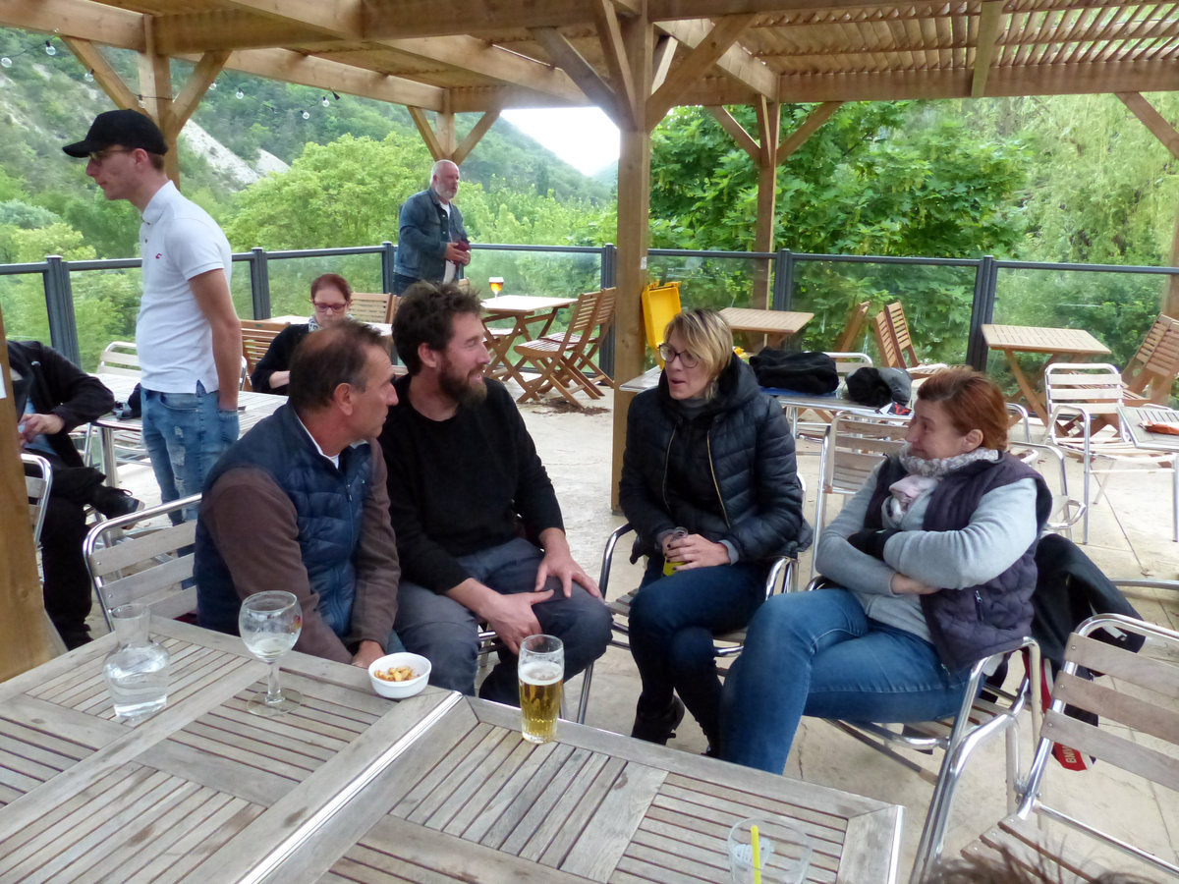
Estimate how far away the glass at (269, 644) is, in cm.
139.5
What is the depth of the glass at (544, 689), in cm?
132.3
